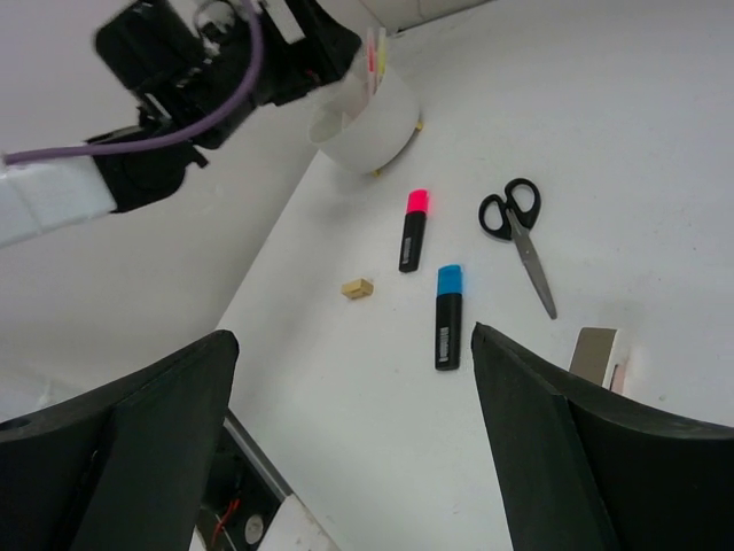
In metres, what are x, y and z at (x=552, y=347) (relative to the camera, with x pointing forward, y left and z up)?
(0.358, -0.145, -0.054)

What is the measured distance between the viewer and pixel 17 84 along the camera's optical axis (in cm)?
60.4

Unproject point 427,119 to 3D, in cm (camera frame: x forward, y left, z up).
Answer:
(62.8, -8.1, 22.0)

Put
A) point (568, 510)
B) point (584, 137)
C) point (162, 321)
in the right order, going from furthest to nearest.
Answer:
point (162, 321) > point (584, 137) > point (568, 510)

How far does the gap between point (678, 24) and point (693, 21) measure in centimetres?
1.1

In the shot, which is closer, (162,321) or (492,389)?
(492,389)

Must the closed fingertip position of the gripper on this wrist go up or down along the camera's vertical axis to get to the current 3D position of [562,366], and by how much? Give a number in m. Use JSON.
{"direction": "down", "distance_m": 0.048}

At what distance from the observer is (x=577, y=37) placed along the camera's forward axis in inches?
19.60

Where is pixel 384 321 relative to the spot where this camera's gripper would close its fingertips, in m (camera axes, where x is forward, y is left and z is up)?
(0.355, -0.023, -0.029)

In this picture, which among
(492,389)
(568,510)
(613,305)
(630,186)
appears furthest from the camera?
(630,186)

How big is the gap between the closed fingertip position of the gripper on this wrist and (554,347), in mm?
260

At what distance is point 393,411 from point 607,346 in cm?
21.1

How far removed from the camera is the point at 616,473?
2.47 inches

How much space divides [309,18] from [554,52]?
288 mm

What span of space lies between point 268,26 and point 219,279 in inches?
19.46

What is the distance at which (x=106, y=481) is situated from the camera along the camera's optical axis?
0.077m

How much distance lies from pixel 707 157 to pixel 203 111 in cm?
39.7

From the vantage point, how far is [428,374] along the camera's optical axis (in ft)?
1.411

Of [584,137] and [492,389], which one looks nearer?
[492,389]

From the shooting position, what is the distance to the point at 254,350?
0.666 m

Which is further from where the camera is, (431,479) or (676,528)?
(431,479)

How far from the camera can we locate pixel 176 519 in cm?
10.3

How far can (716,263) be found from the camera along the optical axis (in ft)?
1.003

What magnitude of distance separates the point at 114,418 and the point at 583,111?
485 mm

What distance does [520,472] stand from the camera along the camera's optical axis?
0.339 feet

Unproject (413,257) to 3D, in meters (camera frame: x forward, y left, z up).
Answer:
(0.504, -0.049, 0.023)

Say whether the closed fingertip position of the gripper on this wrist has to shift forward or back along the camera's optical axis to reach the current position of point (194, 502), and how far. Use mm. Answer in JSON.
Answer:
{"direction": "back", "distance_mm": 36}
